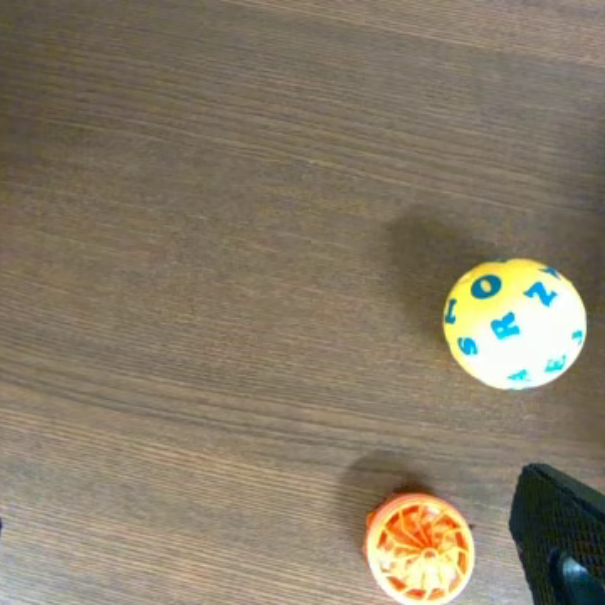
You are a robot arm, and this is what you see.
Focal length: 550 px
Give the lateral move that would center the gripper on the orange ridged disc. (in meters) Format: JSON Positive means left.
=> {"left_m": -0.079}
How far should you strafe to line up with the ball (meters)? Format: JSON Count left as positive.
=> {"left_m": -0.117}
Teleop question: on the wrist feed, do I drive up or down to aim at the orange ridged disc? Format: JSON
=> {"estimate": "down"}
